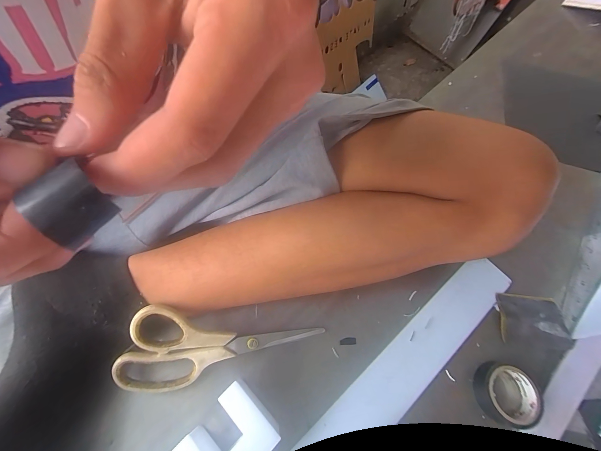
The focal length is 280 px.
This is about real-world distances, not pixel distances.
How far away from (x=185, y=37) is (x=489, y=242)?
26.8 cm

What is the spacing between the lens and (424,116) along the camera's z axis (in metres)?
0.254

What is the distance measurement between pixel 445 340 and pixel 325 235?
17.9 cm

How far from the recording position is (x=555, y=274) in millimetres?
334

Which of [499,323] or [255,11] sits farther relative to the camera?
[499,323]

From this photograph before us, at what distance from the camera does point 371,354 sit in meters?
0.283

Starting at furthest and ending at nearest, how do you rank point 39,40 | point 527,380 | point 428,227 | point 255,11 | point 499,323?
1. point 499,323
2. point 527,380
3. point 428,227
4. point 39,40
5. point 255,11

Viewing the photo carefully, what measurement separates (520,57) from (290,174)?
0.620 metres

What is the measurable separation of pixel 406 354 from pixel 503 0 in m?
2.142

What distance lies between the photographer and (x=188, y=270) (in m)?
0.256

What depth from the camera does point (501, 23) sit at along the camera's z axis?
1.573 m

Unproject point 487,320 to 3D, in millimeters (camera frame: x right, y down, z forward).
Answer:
(206, 104, 305)

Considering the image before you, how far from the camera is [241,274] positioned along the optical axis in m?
0.249

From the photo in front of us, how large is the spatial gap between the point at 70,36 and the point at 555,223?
0.525 m

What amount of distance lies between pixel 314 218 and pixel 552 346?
11.42 inches

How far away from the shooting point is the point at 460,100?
47.2cm

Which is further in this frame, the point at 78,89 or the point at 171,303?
the point at 171,303

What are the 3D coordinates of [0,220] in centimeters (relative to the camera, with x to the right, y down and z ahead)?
(-8.1, -0.1, 7.5)

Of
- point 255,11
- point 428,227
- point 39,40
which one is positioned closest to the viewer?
point 255,11

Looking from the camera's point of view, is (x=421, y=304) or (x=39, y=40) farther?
(x=421, y=304)

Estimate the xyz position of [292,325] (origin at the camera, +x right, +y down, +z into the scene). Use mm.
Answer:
(-8, 104, 288)

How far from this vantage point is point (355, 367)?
27.8 centimetres

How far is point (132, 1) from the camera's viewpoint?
79 millimetres
